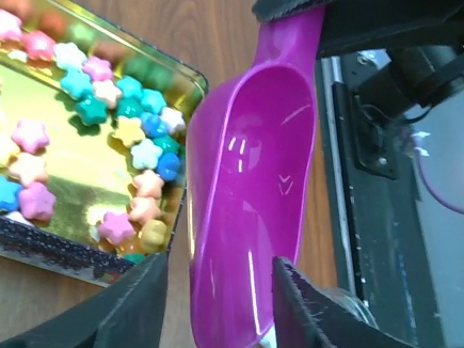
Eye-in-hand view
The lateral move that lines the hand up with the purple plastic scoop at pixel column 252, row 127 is 0.5 inches to the right.
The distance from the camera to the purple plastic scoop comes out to 7.3 inches.
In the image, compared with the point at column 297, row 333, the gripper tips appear higher.
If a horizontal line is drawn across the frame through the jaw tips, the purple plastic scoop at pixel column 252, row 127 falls above it.
